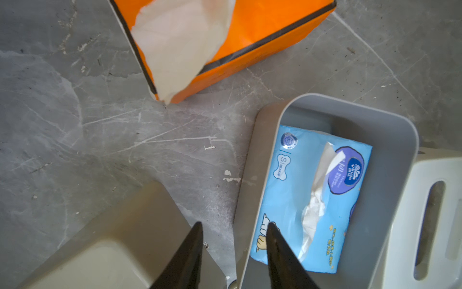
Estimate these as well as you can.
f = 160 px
### In the camera's view, shifting the gripper which way, right or left, would widen the sideways gap to the blue tissue pack?
Left.

### Say the purple badge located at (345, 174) is blown leftward. Does it drift toward the middle or the edge of the image?
The middle.

### Which direction, left or right, do you sweep the purple badge to get it farther from the gripper, as the camera sees it?
Right.

### If the gripper moved a little to the right in this view, would it get closer to the blue tissue pack?
Yes.

